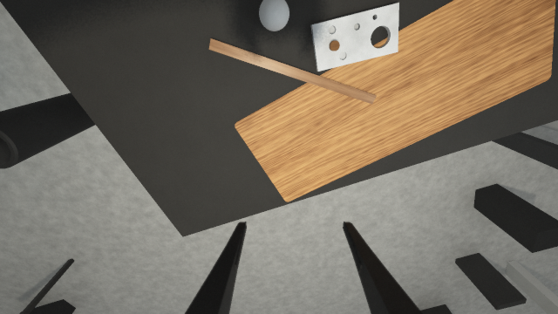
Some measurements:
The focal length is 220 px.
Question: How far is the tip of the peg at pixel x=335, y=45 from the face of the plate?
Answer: Approximately 8 mm

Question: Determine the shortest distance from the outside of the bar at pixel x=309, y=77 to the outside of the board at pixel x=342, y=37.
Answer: Approximately 6 mm

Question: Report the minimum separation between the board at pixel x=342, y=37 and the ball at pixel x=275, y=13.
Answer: Approximately 38 mm

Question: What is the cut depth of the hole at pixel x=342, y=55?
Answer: Approximately 5 mm

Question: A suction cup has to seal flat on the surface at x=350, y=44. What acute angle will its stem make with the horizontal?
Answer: Approximately 90°

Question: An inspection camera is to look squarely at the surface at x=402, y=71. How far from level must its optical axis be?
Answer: Approximately 90°

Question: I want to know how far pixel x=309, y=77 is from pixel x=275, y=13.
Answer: Approximately 110 mm

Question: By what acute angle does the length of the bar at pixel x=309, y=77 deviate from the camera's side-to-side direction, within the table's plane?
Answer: Approximately 18°

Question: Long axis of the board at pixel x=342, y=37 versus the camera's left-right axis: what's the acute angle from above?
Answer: Approximately 13°

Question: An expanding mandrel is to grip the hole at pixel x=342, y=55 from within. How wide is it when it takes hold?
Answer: Approximately 12 mm

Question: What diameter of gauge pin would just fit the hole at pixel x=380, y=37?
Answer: Approximately 31 mm

